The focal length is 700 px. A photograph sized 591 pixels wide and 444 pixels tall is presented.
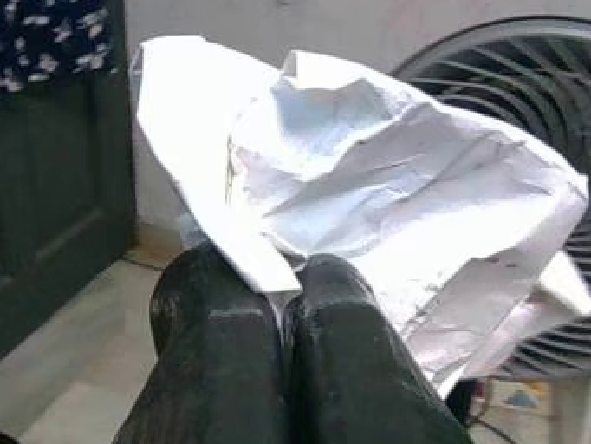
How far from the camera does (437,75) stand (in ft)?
1.60

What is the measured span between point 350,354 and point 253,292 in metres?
0.02

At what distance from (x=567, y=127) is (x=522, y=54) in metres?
0.06

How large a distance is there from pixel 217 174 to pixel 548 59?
0.43 m

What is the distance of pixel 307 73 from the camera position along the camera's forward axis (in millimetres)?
103

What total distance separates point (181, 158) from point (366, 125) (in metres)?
0.03

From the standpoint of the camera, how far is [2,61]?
1.05m

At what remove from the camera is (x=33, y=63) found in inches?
44.78

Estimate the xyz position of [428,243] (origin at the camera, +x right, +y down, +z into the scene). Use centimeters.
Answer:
(2.1, 0.4, 11.7)

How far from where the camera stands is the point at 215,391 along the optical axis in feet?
0.20

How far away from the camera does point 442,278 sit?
116 millimetres

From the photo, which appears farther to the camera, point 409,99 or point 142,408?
point 409,99

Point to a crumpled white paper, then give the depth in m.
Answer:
(382, 210), 0.115 m

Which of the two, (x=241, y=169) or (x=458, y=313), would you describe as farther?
(x=458, y=313)

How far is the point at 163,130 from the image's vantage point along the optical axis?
0.324 feet

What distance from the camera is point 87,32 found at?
3.889 ft

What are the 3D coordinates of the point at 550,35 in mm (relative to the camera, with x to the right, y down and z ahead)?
(158, -116, 470)

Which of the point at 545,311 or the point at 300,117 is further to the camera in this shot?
the point at 545,311
